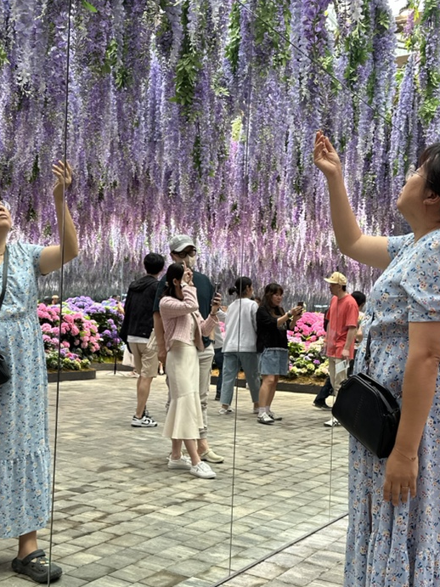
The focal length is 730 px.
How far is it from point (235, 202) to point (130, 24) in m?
1.02

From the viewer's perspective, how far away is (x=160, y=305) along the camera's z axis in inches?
109

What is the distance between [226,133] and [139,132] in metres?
0.66

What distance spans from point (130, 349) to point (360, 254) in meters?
1.00

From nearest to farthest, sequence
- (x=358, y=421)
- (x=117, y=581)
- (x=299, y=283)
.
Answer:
(x=358, y=421), (x=117, y=581), (x=299, y=283)

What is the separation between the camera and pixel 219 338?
343 cm

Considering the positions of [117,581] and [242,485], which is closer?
[117,581]

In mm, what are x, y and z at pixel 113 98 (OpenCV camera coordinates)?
(-391, -713, 2717)

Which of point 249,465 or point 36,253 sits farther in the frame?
point 249,465

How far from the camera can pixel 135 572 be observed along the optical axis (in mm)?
2494

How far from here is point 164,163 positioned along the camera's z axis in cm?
295

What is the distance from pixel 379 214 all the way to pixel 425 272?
15.8 feet

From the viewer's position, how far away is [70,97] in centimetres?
227

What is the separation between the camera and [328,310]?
13.6 feet

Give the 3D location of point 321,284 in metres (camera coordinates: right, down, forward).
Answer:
(0.58, -0.05, 4.18)

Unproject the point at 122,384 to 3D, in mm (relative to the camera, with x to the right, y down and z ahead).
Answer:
(-398, 374, 2960)

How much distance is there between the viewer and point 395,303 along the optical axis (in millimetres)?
1841

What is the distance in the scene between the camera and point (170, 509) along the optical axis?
289cm

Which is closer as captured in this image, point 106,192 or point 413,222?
point 413,222

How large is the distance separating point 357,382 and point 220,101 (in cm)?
204

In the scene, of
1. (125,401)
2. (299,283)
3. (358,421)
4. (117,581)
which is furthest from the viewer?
(299,283)

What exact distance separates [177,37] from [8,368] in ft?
5.42

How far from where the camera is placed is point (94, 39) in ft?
8.41
